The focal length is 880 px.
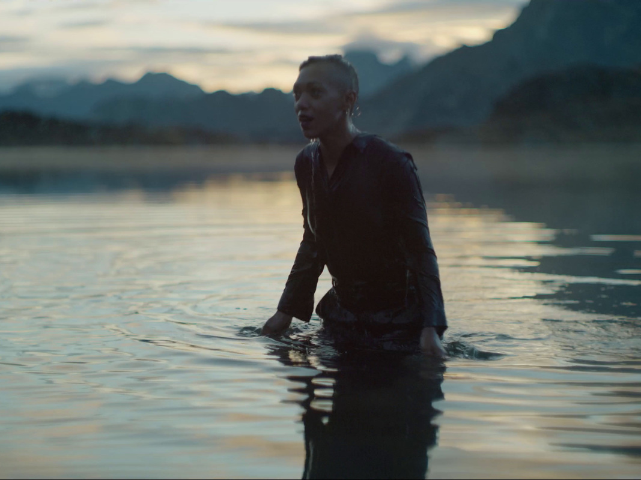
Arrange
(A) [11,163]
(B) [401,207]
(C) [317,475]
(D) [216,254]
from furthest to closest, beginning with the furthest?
(A) [11,163] > (D) [216,254] > (B) [401,207] > (C) [317,475]

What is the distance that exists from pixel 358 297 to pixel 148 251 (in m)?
6.03

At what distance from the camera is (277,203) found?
65.9ft

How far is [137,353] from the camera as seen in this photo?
5.62 m

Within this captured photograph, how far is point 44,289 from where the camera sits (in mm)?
8100

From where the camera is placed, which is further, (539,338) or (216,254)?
(216,254)

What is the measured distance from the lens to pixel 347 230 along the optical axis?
5391 millimetres

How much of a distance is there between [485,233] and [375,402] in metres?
9.22

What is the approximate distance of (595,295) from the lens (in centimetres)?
795

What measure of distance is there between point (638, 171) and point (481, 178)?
37.7 ft

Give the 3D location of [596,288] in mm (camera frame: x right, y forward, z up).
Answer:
(2602, 8315, -461)

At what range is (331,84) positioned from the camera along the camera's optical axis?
5024 mm

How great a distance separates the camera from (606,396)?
4.62 meters

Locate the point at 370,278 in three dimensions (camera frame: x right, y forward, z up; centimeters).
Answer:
(32, 555, -24)

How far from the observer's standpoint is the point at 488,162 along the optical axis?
63014mm

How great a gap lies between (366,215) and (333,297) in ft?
2.88

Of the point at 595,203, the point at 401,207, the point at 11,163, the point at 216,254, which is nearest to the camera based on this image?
the point at 401,207

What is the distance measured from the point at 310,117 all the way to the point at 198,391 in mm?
1654

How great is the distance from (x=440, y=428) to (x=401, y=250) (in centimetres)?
157

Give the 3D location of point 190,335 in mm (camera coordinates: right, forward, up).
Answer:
(-907, 6165, -670)

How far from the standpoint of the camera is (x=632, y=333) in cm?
629

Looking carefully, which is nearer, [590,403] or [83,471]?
[83,471]

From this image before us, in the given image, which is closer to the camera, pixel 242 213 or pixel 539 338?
pixel 539 338
